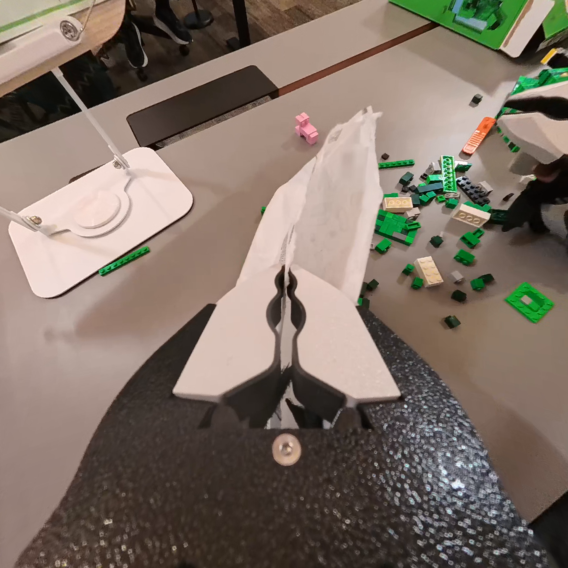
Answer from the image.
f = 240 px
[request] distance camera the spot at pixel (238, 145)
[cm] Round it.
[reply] ~37 cm
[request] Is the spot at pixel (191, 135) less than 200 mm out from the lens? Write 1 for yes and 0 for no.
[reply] 0
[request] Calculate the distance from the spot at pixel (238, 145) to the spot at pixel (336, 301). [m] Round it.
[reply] ~0.36 m
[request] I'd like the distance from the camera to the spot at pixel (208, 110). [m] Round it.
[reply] ~0.41 m
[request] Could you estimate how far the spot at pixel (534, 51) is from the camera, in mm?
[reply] ~399 mm
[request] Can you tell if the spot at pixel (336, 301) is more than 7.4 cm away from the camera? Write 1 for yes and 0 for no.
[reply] 1
